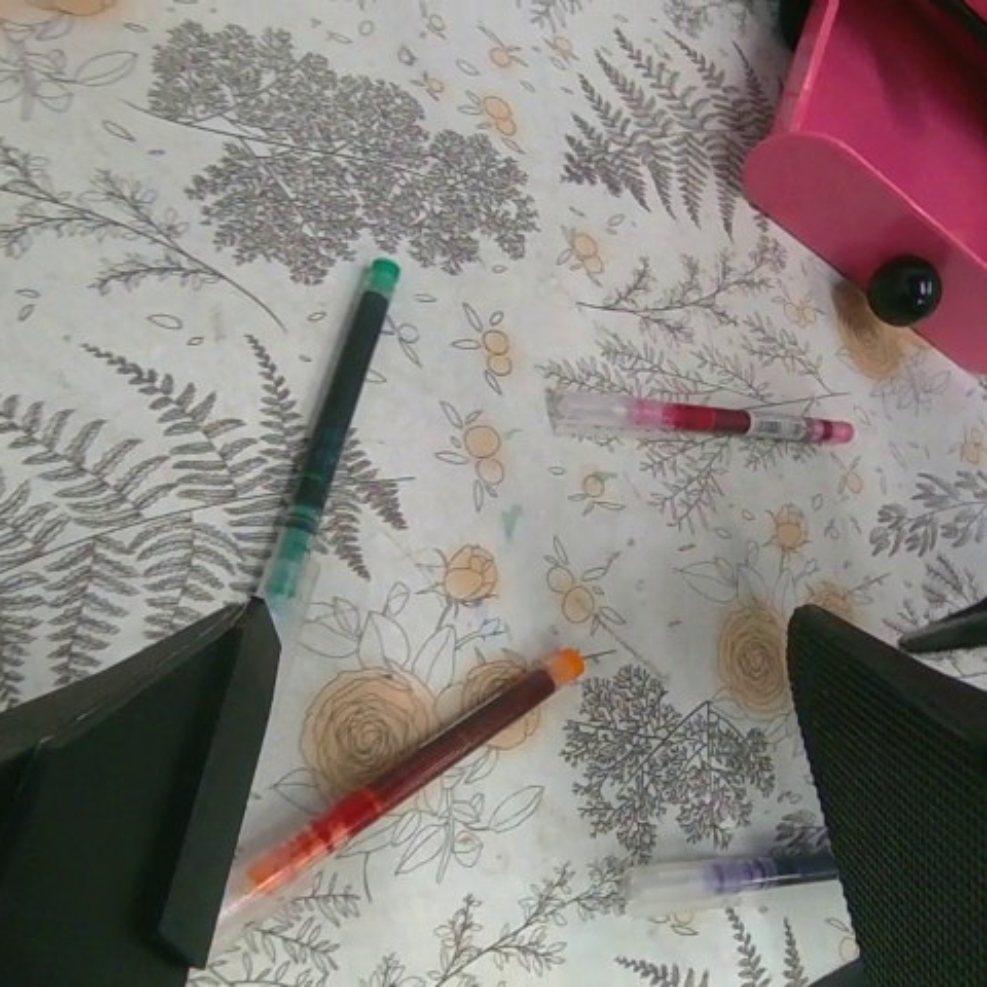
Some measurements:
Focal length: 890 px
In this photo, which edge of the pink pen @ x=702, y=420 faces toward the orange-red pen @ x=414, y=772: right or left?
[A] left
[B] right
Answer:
A
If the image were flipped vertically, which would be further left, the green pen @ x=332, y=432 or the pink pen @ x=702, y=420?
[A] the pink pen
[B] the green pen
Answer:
B
